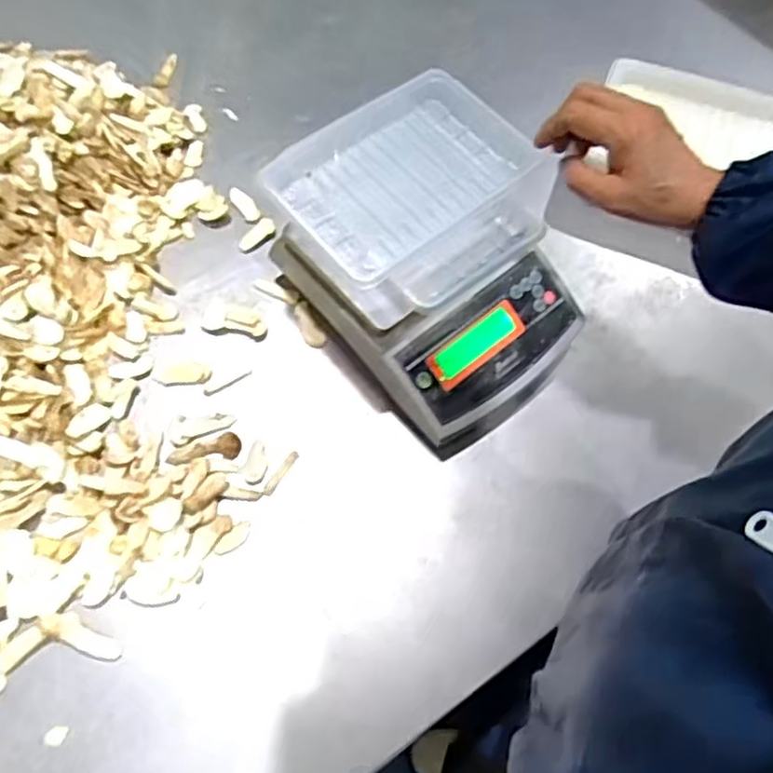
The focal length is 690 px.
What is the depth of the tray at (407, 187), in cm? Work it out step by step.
Edge pixels: (347, 114), (500, 265)
True size ≈ 18.5 cm
Apparent size = sqrt((500 - 347)^2 + (265 - 114)^2) = 215 px
Distance from the camera = focal length * true size / apparent size = 690 * 18.5 / 215 = 59.4 cm
